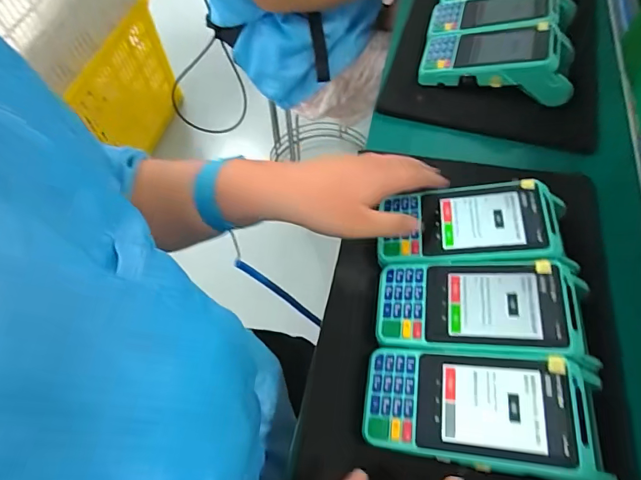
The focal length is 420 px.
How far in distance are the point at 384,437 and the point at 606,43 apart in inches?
21.91

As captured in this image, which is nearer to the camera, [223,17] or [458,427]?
[458,427]

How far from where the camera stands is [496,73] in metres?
0.472

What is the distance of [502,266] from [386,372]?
12.8 centimetres

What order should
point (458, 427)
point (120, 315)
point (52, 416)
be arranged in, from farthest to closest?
point (458, 427) → point (120, 315) → point (52, 416)

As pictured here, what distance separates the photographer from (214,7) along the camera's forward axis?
763 mm

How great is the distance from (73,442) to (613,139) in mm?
650

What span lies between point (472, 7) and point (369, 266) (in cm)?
40.3

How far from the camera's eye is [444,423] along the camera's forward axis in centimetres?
29.9

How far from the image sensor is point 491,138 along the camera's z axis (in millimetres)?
487

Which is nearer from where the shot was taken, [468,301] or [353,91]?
[468,301]

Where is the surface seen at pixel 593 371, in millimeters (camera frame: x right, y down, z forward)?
(200, 96, 307)

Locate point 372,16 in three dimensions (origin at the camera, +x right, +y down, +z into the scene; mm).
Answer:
(90, -384, 718)

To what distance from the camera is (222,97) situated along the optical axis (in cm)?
155.0

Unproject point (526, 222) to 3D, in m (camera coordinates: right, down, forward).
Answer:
(0.175, -0.015, 0.355)

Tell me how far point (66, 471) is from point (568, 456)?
10.92 inches

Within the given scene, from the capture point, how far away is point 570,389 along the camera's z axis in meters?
0.283

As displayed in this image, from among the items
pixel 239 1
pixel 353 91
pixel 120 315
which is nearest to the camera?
pixel 120 315

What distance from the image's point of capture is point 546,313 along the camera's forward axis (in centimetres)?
31.1

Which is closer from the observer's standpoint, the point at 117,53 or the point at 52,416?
the point at 52,416

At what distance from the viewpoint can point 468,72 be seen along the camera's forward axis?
1.580 ft

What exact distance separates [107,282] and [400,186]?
0.758 ft

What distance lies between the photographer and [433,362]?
322mm
